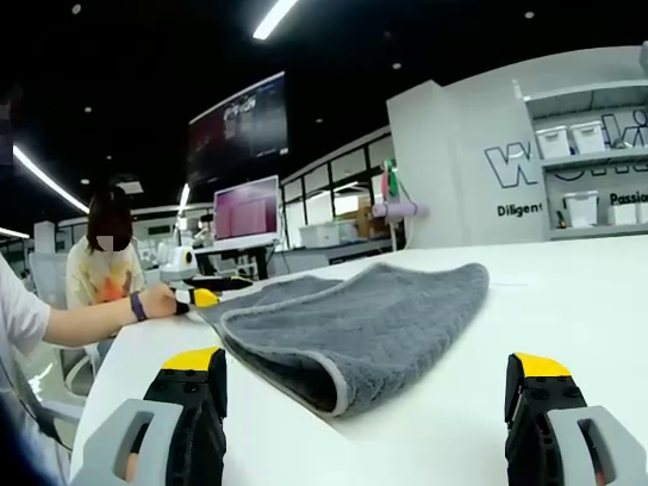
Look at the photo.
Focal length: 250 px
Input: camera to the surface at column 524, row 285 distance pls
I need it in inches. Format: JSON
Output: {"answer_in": 12.2}
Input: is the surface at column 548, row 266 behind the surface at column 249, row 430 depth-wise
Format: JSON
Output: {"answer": true}
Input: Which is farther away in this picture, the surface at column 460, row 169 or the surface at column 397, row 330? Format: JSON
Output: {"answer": "surface at column 460, row 169"}
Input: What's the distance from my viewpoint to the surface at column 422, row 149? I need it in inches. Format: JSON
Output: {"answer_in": 104.3}
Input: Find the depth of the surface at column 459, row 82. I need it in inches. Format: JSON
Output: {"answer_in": 89.1}
